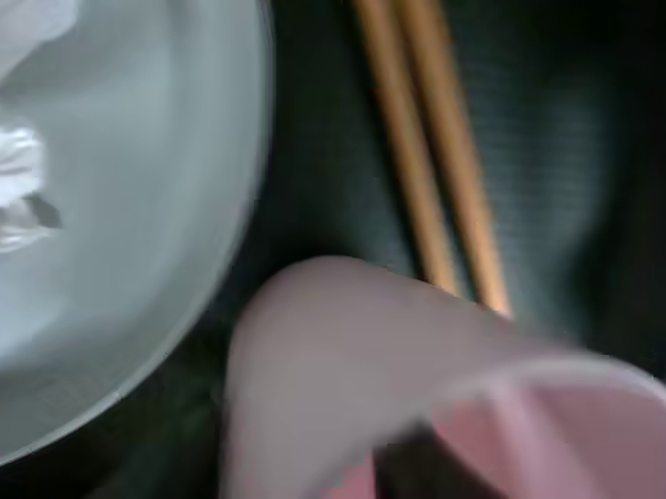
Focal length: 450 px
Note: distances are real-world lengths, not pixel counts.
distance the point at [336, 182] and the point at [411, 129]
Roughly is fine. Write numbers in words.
Three centimetres.
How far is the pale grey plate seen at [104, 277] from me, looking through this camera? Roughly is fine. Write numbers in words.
Twelve centimetres.
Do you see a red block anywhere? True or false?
False.
